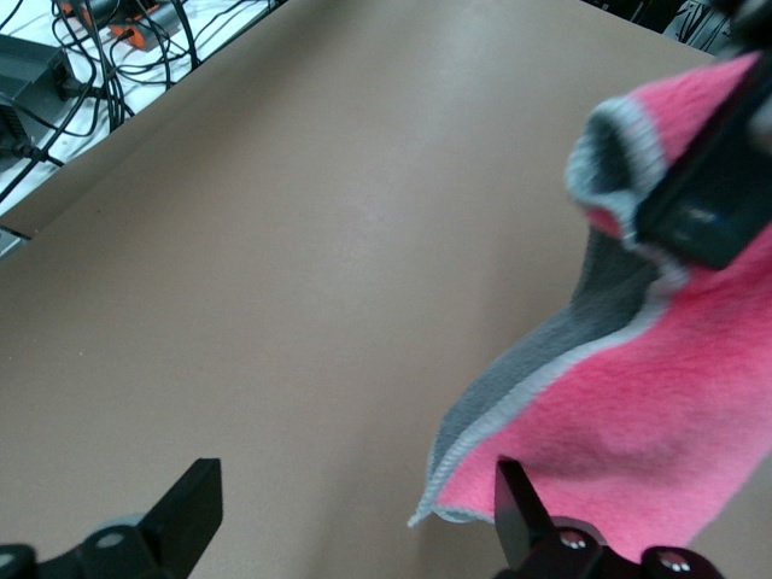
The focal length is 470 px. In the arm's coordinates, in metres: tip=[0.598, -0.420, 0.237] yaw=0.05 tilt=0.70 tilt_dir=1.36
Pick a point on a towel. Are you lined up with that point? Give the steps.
Towel: at (631, 404)
Spot straight below the gripper: (315, 543)
Gap right in the picture ≈ 0.061 m
Gap up in the picture ≈ 0.003 m
Picture right, in the arm's axes = (cos(yaw), sin(yaw)) = (cos(0.05), sin(0.05)) = (0.999, 0.050)
Picture up, in the arm's axes = (-sin(yaw), cos(yaw)) = (-0.050, 0.999)
Move = gap right * picture right + gap up * picture up = 0.061 * (0.999, 0.050) + 0.003 * (-0.050, 0.999) = (0.061, 0.006) m
New position = tip + move = (0.598, -0.420) + (0.061, 0.006) = (0.659, -0.414) m
Distance to move = sqrt(0.061^2 + 0.006^2) = 0.061 m
Lined up (within 0.02 m)? 0.061 >= 0.02, so no
